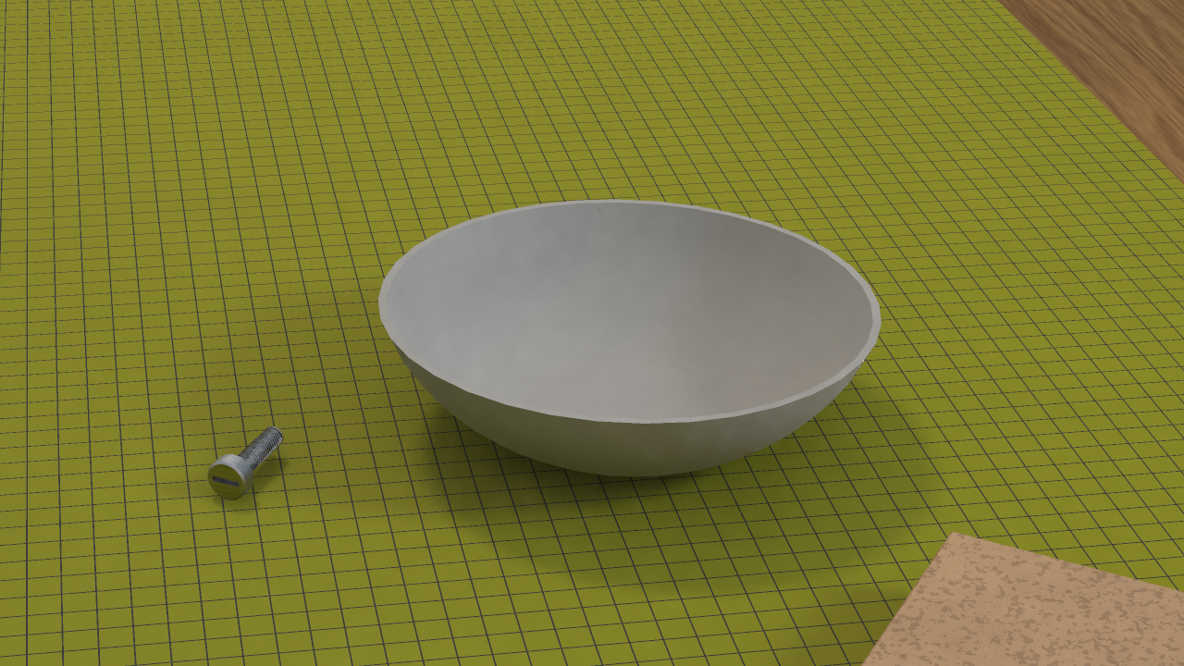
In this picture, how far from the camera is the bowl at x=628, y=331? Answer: That's 38.4 in.
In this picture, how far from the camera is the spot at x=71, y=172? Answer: That's 44.0 in.
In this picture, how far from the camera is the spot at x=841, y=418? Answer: That's 36.8 in.
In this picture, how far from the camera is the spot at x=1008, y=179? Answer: That's 45.0 in.
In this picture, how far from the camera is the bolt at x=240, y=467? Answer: That's 34.0 in.
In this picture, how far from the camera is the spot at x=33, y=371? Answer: That's 37.4 in.
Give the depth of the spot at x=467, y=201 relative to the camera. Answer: The camera is 43.4 in from the spot at x=467, y=201.
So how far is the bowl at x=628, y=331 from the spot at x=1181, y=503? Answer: Around 8.8 in, point to point.
